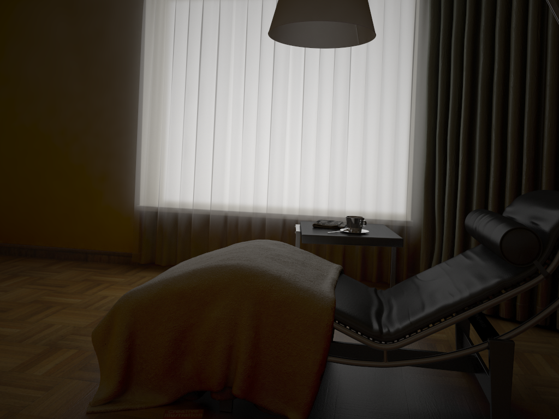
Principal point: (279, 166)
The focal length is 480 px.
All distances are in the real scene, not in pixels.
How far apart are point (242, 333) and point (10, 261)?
9.72 ft

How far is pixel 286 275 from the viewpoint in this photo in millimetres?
1714

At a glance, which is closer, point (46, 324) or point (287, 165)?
point (46, 324)

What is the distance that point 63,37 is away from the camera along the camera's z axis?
12.8 feet

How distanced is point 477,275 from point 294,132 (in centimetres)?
199

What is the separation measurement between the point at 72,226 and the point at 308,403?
295 centimetres

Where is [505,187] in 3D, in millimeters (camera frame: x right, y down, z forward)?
(1331, 129, 2842)

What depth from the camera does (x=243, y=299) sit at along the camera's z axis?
5.44 ft

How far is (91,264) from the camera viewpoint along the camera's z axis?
3.79 m

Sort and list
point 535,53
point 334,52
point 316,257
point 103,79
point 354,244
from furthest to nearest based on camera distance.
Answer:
point 103,79, point 334,52, point 535,53, point 354,244, point 316,257

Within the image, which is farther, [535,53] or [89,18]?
[89,18]

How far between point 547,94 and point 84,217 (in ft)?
11.1

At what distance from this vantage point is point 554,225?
60.1 inches

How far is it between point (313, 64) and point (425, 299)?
2127 mm

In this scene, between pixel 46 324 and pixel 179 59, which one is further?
pixel 179 59

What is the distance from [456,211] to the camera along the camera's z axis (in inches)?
121

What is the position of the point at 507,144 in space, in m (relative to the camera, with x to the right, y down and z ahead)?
(1.32, -0.12, 2.78)

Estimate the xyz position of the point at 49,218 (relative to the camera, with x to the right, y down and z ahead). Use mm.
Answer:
(-1881, 430, 3952)

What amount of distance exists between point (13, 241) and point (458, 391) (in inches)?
142

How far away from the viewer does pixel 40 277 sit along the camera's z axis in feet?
11.0

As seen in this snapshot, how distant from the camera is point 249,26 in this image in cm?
354

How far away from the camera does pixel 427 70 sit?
3221 millimetres

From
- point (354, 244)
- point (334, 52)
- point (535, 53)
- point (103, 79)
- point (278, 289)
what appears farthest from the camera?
point (103, 79)
